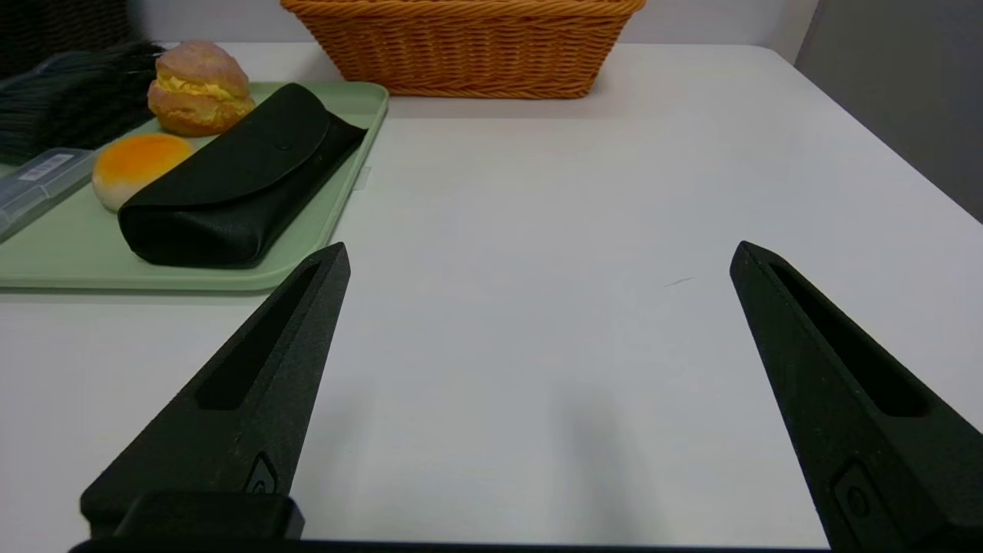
Which is closest to the camera between the green tray and the green-handled brush?
green tray

How far is the green-handled brush at <73, 102> away from the black pouch at <206, 220>? Give it in centimeters. Digits only.
20.2

